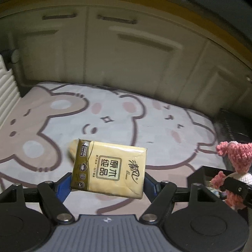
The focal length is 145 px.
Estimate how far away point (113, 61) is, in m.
0.404
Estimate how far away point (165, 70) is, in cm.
39.7
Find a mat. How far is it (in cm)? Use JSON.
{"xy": [155, 124], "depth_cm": 42.7}
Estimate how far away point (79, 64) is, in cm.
42.9
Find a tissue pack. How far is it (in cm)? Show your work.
Location: (109, 167)
Endpoints: (73, 164), (145, 174)
Size in the image = sqrt((145 - 73)^2 + (174 - 164)^2) = 73 px
Physical size: about 6.9 cm
Distance from the camera = focal length * physical size / size in the image = 145 * 6.9 / 73 = 13.7 cm
